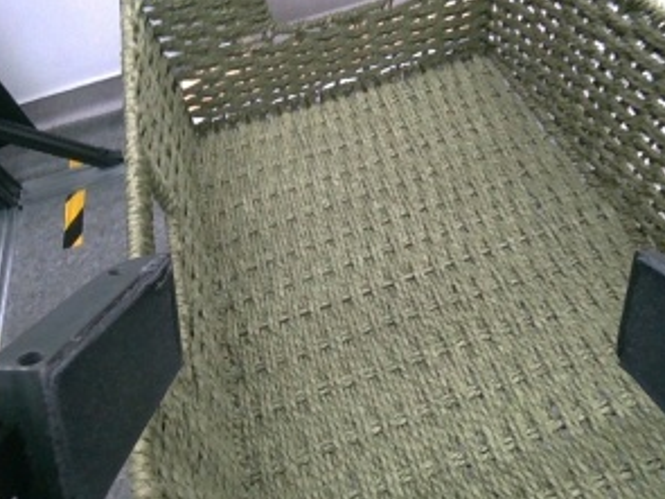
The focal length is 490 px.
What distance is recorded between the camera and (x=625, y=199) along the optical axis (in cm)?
28.1

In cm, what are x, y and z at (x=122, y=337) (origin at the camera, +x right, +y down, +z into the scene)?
(-3.3, 1.4, 7.7)

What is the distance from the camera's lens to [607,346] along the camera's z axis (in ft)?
0.82

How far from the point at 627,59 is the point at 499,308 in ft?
0.48

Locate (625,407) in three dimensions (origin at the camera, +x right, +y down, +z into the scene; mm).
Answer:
(142, 76, 232)

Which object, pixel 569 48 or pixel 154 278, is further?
pixel 569 48

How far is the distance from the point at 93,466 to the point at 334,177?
0.942 feet

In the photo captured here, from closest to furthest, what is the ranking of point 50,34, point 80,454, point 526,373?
point 80,454
point 526,373
point 50,34

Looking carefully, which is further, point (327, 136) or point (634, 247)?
point (327, 136)

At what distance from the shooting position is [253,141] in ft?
1.24

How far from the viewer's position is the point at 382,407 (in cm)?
25.1

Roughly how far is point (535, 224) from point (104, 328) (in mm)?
275

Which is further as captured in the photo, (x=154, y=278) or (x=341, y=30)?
(x=341, y=30)

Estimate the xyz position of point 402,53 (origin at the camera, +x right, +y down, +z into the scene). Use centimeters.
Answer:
(5.5, -15.4, 38.1)

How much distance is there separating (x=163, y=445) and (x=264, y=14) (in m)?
0.28

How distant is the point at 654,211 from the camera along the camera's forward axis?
10.24 inches

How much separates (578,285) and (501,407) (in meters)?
0.08

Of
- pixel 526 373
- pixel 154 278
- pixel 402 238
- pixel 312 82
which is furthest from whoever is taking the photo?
pixel 312 82

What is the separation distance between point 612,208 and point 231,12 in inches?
10.82

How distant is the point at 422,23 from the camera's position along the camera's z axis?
0.36m

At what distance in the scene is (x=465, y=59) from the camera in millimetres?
392

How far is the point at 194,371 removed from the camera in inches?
8.23

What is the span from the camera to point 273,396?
26.3cm
